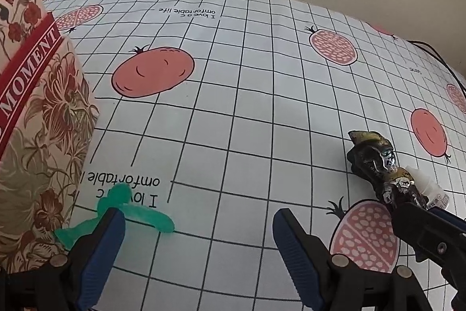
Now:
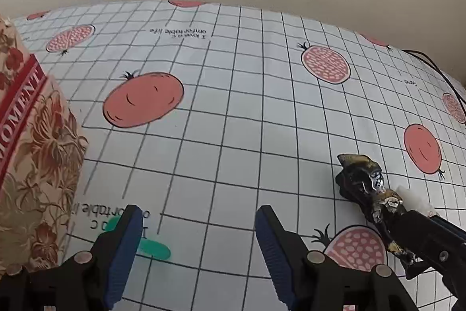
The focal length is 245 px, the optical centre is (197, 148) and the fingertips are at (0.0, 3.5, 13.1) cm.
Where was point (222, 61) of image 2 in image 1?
[232, 38]
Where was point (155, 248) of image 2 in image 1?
[162, 221]
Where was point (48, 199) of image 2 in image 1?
[56, 164]
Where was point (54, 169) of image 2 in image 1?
[64, 133]
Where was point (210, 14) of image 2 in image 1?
out of view
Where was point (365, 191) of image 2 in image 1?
[376, 170]
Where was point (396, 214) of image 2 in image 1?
[407, 195]
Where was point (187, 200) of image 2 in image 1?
[199, 168]
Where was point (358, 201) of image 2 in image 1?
[369, 179]
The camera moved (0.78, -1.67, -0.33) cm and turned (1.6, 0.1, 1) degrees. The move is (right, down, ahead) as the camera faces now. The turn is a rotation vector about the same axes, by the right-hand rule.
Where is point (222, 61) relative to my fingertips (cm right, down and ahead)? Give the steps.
In image 1: (232, 38)
Lens distortion: too large to triangulate
Depth ≈ 23.1 cm
Right of the camera ≈ 2.5 cm
Down from the camera ≈ -8.6 cm
Offset = (right, down, depth) - fingertips = (2.5, -8.6, 23.1) - (0.0, 3.5, 13.1) = (2.5, -12.1, 10.0) cm
Would the fingertips close on that exact spot? no
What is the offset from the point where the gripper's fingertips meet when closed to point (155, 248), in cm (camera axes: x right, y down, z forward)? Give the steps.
In image 1: (162, 221)
Lens distortion: too large to triangulate
Depth ≈ 13.9 cm
Right of the camera ≈ -2.6 cm
Down from the camera ≈ 6.1 cm
Offset = (right, down, depth) - fingertips = (-2.6, 6.1, 13.9) - (0.0, 3.5, 13.1) = (-2.6, 2.6, 0.8) cm
Would the fingertips close on that exact spot? no
